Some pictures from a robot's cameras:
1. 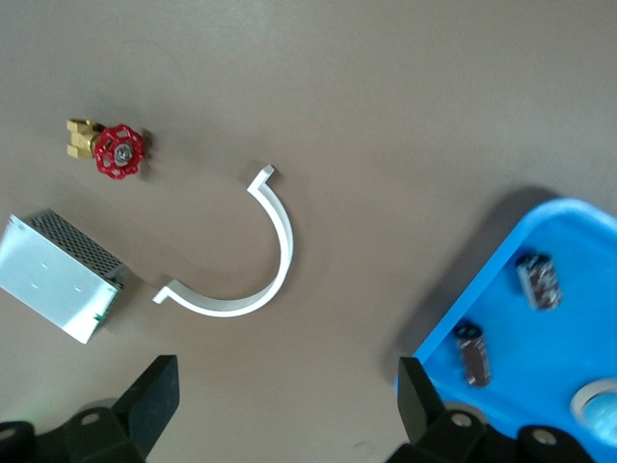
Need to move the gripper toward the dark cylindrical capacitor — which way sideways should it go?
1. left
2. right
2
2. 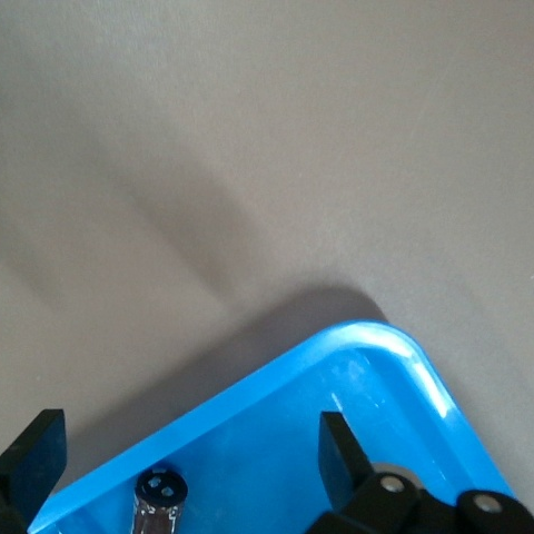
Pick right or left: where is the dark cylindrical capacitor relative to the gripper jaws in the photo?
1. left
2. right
1
